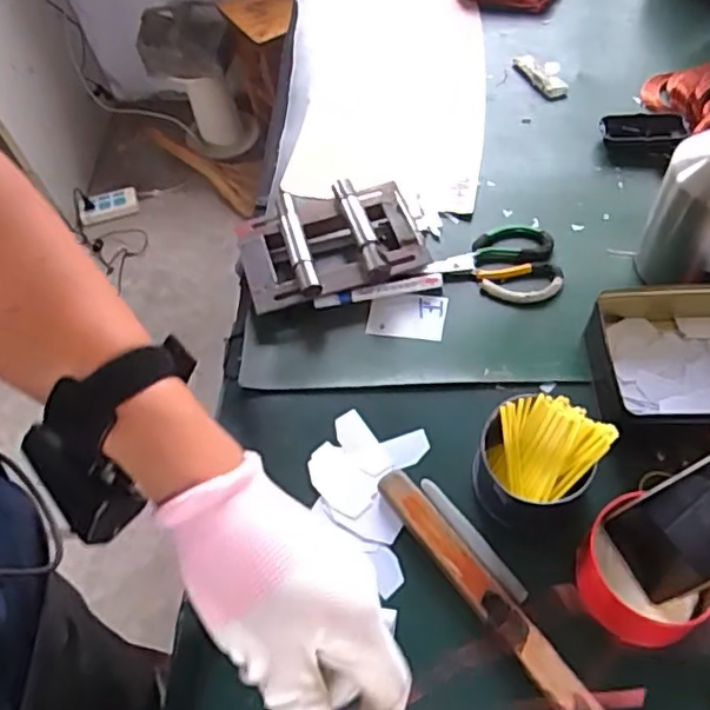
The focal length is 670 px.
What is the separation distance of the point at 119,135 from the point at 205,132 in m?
0.255

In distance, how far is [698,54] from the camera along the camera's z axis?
0.998 meters

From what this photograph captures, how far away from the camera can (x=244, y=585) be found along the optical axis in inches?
12.50

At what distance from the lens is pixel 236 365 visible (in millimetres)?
728

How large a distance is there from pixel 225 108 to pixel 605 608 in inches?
77.65

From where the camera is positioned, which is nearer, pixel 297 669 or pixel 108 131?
pixel 297 669

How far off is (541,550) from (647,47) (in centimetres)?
86.6

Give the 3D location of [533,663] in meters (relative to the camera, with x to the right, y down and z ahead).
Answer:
(0.139, 0.236, 0.532)

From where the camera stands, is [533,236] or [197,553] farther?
[533,236]

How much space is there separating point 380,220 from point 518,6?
53.8 cm

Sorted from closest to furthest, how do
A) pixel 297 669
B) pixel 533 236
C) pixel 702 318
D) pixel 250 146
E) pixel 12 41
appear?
pixel 297 669 < pixel 702 318 < pixel 533 236 < pixel 12 41 < pixel 250 146

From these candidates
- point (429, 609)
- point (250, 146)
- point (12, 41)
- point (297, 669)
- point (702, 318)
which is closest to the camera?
point (297, 669)

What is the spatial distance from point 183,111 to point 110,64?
0.287 m

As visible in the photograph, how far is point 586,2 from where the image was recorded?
106.1 centimetres

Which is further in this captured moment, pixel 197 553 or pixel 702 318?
pixel 702 318

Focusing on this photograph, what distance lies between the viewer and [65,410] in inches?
13.70

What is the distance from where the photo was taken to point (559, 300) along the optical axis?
72.6cm

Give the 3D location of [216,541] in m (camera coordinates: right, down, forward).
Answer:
(-0.062, 0.083, 0.322)

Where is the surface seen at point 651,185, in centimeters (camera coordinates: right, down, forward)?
(38.5, -21.9, 82.2)

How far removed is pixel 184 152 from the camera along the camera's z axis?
6.635 feet

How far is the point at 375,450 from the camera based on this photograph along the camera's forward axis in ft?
2.165

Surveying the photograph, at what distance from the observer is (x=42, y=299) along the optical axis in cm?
34.5

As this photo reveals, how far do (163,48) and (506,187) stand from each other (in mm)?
1310
